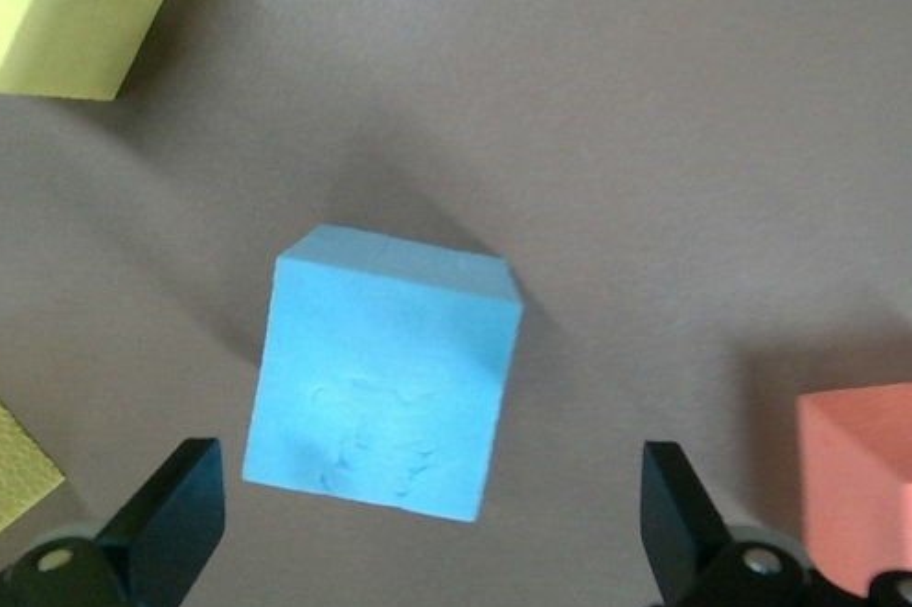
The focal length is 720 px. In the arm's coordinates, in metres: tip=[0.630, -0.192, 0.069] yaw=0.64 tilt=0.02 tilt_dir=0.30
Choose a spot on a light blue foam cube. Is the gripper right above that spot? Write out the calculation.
Light blue foam cube: pixel (381, 374)
Going straight down, the gripper lands at: (434, 453)
Gap right in the picture ≈ -0.012 m
Gap up in the picture ≈ 0.022 m
Picture right, in the arm's axes = (cos(yaw), sin(yaw)) = (cos(0.64), sin(0.64)) = (0.802, 0.597)
Picture up, in the arm's axes = (-sin(yaw), cos(yaw)) = (-0.597, 0.802)
Move = gap right · picture right + gap up · picture up = -0.012 · (0.802, 0.597) + 0.022 · (-0.597, 0.802) = (-0.023, 0.010) m
Target = tip + move = (0.630, -0.192) + (-0.023, 0.010) = (0.607, -0.182) m
Distance to move = √((-0.023)² + 0.010²) = 0.025 m
Lined up (within 0.02 m)? 0.025 ≥ 0.02, so no
